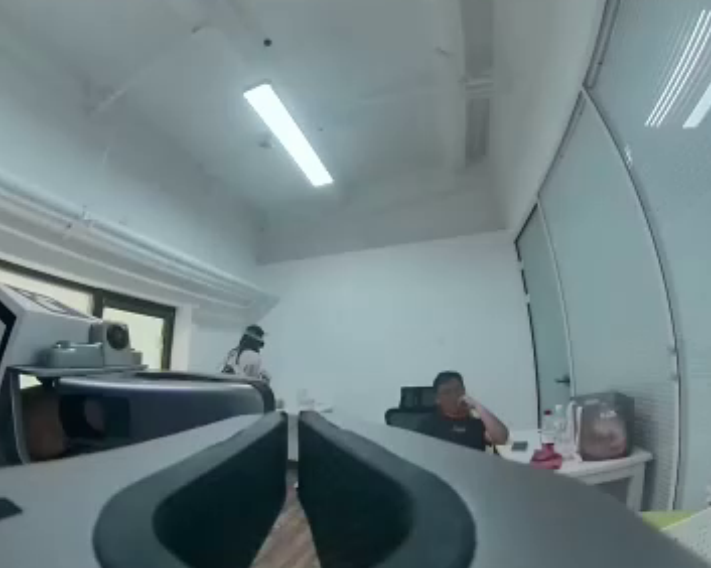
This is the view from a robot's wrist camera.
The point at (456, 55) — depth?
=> 1.96 m
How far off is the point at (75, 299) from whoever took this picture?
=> 1.86 m
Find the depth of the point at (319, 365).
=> 3.36 m
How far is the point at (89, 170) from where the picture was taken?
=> 1.67 m
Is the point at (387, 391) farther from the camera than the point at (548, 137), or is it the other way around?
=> the point at (387, 391)
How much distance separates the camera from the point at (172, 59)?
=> 1.69 m
